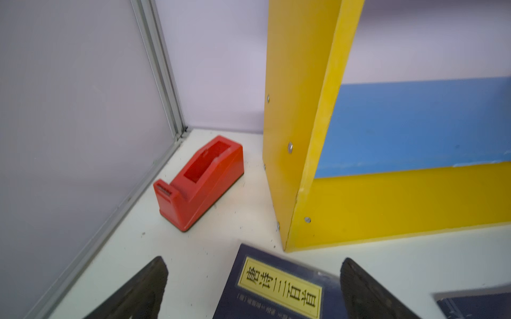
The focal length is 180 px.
> What distance is the red tape dispenser from the camera at? [cm]
Approximately 28.5 cm
> Please work out how wide the red tape dispenser is. [cm]
Approximately 7.6 cm
> Along the viewing direction, how far away is the dark navy book at [272, 288]? [cm]
Approximately 21.4 cm
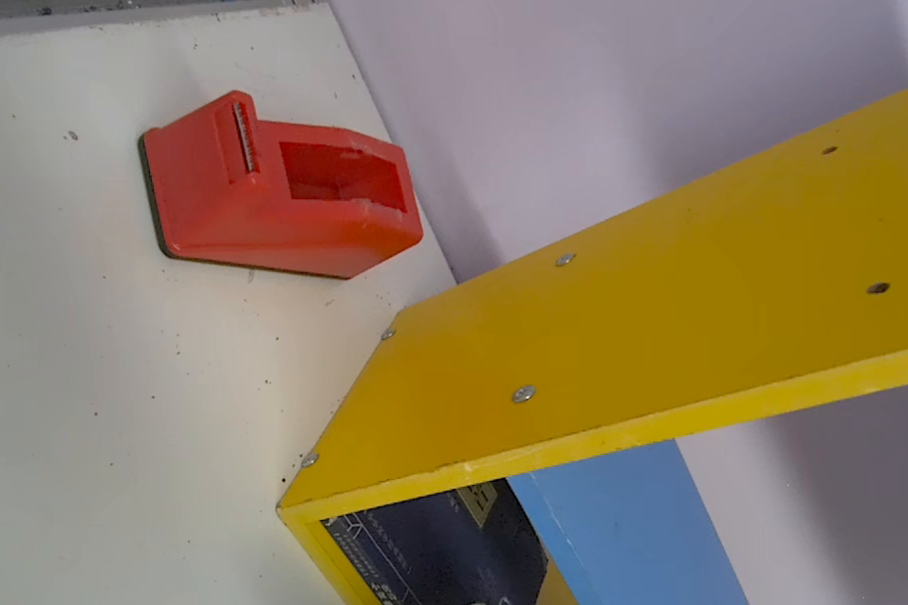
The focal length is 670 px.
> What distance is the red tape dispenser from the camera at? [cm]
Approximately 32.3 cm
